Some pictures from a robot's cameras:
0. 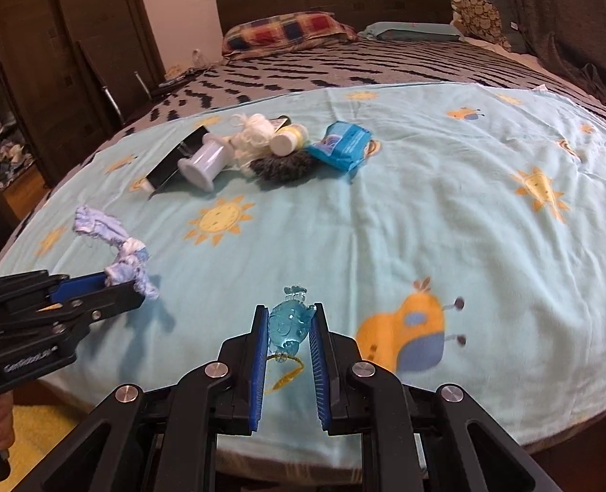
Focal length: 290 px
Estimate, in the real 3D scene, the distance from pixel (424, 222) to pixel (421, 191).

~0.04 m

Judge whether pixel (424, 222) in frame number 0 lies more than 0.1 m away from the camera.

yes

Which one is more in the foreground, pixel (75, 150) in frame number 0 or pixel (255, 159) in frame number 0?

pixel (255, 159) in frame number 0

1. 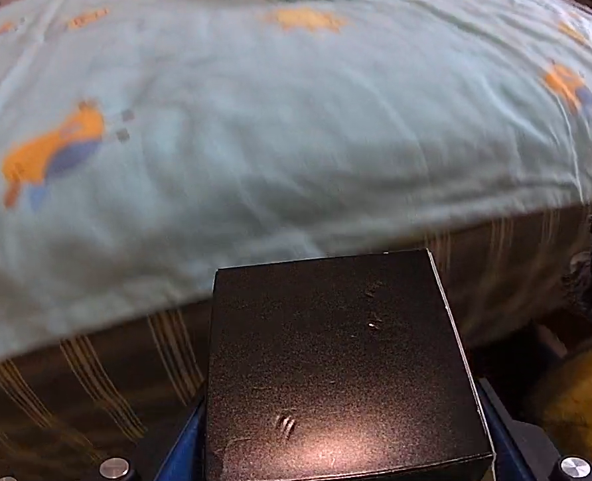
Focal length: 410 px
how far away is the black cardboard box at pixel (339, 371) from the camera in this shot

~0.10 m

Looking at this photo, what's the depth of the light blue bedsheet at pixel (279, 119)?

~0.16 m

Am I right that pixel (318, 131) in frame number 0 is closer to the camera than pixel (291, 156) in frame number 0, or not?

no

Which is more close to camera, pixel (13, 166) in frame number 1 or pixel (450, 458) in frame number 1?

pixel (450, 458) in frame number 1

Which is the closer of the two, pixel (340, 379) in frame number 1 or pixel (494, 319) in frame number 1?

pixel (340, 379) in frame number 1

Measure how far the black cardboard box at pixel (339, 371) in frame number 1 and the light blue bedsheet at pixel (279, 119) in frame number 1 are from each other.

~0.10 m

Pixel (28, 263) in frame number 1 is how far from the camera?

~0.13 m

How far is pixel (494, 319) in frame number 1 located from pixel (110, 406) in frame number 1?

~0.23 m

